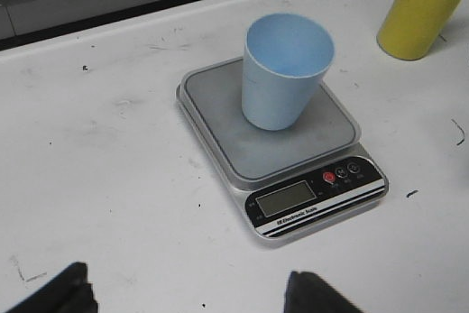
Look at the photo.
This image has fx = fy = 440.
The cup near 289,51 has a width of 6.9 centimeters.
